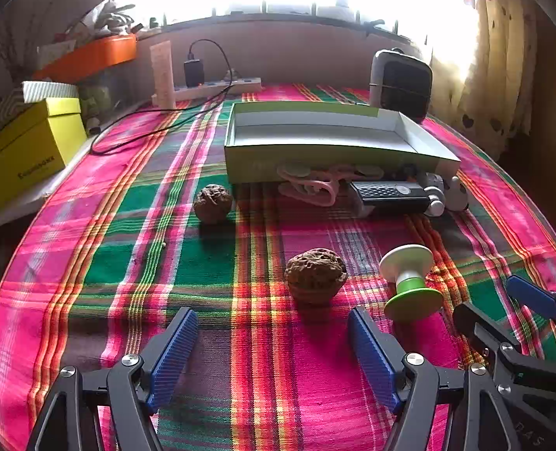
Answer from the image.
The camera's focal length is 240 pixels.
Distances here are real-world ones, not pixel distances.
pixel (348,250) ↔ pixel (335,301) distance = 41mm
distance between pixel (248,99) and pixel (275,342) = 440mm
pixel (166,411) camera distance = 77mm
